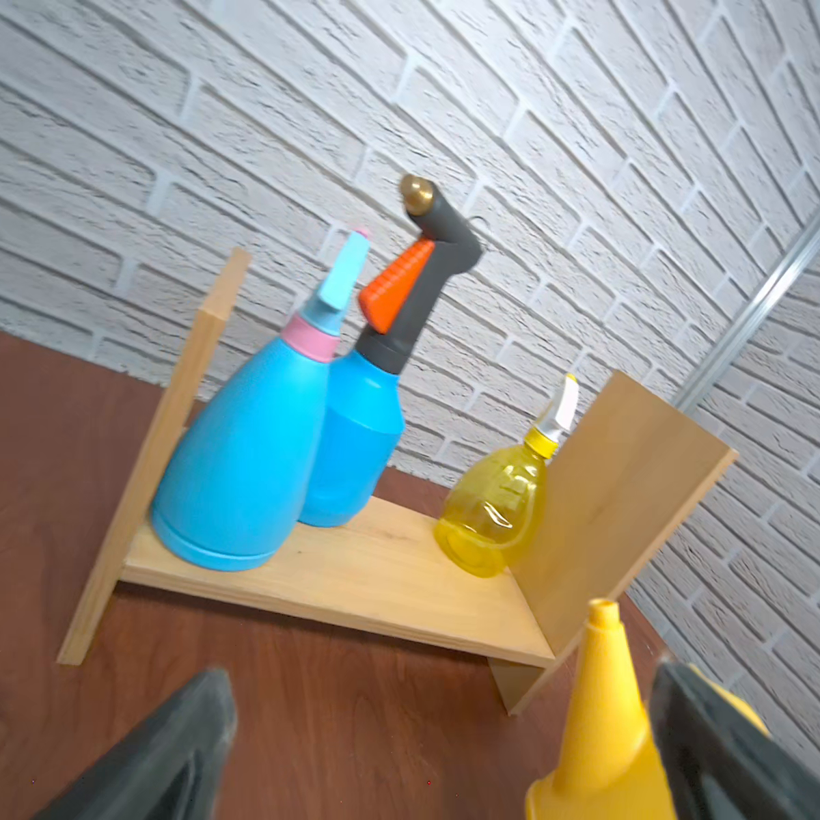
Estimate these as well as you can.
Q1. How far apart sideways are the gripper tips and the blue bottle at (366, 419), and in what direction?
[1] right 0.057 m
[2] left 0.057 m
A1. 2

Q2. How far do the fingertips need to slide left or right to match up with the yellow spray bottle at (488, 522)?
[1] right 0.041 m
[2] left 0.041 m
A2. 1

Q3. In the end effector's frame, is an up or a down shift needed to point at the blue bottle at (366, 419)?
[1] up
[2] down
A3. 2

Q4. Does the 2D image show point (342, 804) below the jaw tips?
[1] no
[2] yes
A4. 2

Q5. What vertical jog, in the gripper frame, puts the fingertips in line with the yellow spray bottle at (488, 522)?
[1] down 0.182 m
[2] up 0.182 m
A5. 1

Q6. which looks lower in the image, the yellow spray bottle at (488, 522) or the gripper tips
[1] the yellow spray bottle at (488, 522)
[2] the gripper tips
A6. 2

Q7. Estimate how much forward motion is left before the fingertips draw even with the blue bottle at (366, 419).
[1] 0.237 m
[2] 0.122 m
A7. 1

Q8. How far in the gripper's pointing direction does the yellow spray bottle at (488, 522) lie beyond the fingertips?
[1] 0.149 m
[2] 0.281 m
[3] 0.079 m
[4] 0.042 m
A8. 2

